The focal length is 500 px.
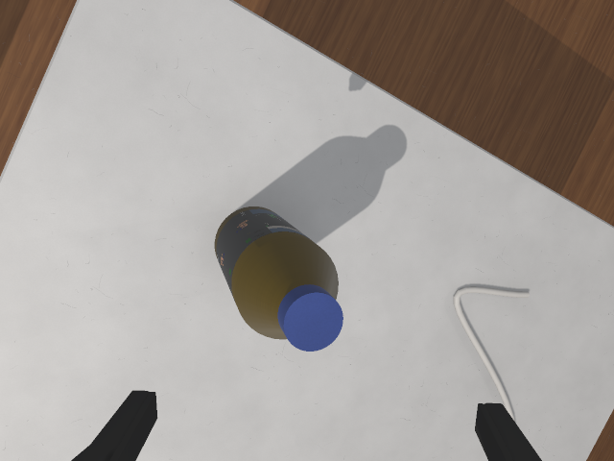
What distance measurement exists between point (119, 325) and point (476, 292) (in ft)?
1.023

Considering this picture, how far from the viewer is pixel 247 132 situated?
1.269 ft

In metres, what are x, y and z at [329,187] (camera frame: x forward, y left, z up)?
(0.414, -0.019, 0.035)

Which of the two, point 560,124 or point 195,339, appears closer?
point 195,339

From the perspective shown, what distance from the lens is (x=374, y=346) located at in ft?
1.491

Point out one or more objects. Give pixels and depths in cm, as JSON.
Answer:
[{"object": "bottle", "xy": [279, 279], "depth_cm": 26.3}]

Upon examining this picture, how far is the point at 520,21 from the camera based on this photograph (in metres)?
1.220

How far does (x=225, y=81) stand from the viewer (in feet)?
1.232

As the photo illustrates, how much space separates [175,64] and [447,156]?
23.6 centimetres

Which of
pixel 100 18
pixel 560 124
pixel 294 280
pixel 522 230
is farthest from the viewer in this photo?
pixel 560 124

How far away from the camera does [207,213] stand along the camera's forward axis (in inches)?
15.38

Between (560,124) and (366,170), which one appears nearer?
(366,170)

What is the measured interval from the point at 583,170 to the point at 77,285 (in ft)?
4.452

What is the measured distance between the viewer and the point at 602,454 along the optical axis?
5.207 feet

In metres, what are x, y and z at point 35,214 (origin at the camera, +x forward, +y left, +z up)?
(0.358, 0.193, 0.011)

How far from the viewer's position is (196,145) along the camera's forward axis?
0.379 m

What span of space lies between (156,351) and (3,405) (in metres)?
0.116

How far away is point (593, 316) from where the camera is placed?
1.699 ft
